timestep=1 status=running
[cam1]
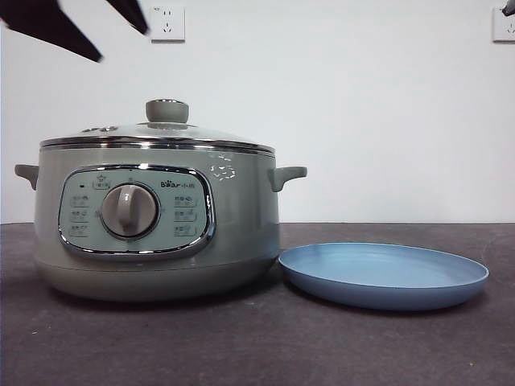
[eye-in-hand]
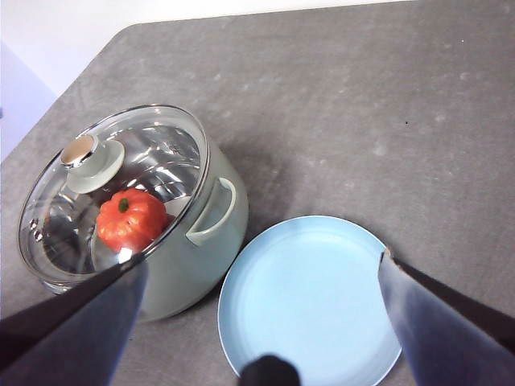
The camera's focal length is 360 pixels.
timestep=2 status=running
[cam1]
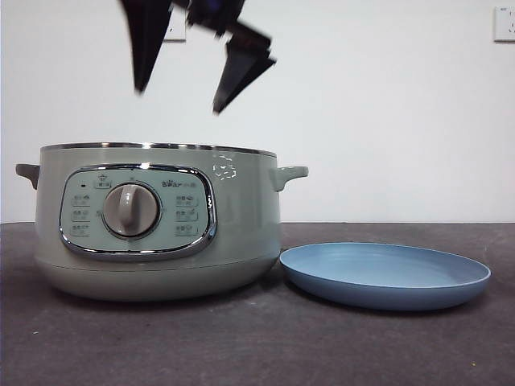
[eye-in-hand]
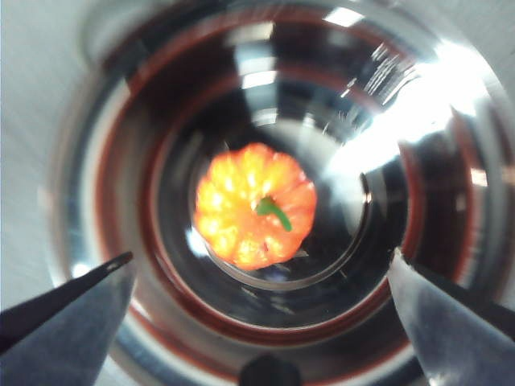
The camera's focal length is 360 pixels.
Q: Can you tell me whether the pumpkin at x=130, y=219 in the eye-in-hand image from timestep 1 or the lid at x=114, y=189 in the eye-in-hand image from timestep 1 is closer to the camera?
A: pumpkin
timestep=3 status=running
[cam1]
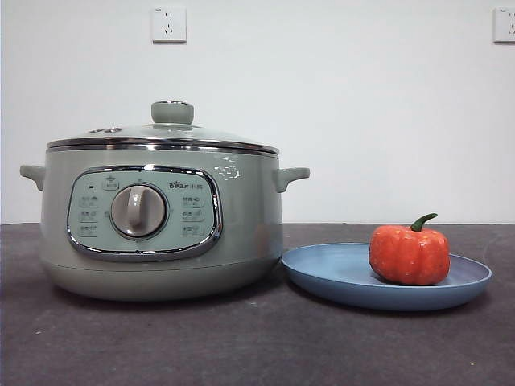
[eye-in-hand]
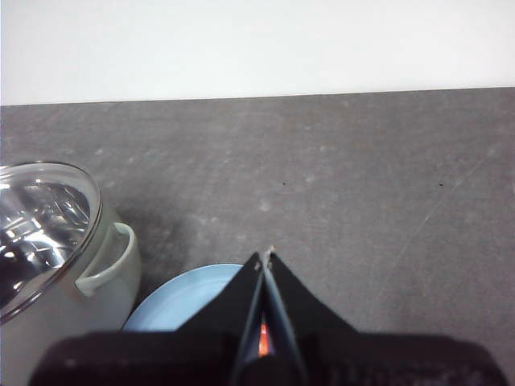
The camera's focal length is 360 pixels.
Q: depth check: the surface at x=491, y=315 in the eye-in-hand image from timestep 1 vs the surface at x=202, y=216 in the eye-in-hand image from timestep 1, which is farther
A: surface at x=202, y=216 in the eye-in-hand image from timestep 1
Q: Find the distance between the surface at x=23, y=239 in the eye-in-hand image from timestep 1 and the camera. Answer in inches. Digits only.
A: 15.6
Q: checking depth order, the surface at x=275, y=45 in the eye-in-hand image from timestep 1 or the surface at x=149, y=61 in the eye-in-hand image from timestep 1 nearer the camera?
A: surface at x=275, y=45 in the eye-in-hand image from timestep 1
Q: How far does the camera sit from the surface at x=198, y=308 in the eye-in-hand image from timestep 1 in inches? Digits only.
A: 3.5
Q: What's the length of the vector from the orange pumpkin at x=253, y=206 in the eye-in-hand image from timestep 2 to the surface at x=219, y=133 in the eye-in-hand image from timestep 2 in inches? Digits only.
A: 3.4
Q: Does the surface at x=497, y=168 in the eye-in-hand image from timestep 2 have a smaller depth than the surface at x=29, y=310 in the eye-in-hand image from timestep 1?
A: no
